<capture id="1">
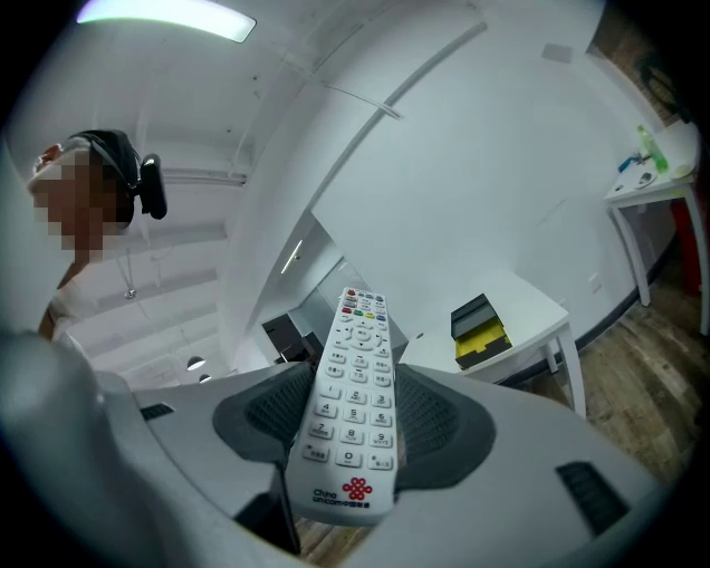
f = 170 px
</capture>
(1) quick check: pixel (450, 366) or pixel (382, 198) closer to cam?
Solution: pixel (450, 366)
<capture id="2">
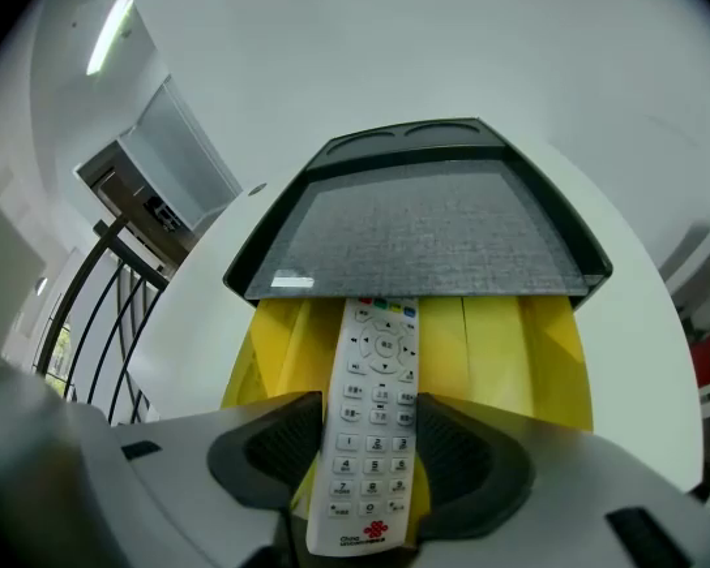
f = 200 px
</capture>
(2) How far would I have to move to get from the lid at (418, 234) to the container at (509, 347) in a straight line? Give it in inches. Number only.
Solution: 3.9
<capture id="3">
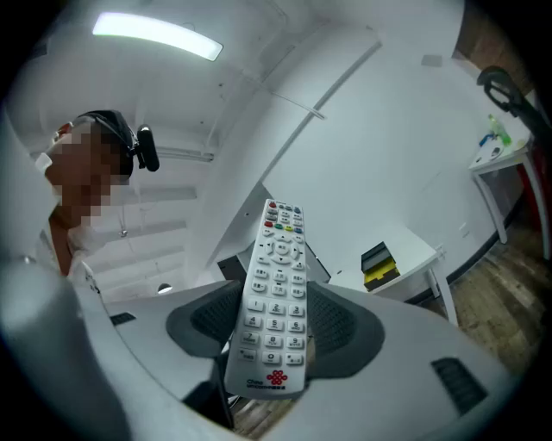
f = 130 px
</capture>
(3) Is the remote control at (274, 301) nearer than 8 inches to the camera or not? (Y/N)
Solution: Y.
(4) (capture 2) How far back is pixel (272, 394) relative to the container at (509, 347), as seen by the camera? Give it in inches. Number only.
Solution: 0.9
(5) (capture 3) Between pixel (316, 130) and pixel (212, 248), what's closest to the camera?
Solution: pixel (316, 130)
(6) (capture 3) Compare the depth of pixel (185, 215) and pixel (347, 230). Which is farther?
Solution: pixel (185, 215)
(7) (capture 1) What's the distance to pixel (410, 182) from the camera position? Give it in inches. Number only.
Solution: 37.5
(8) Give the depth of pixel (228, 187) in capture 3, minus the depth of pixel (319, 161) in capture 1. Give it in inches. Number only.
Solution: 31.5
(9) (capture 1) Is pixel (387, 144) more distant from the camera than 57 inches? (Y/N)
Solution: N.
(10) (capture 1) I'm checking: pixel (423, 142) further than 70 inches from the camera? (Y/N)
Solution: N.
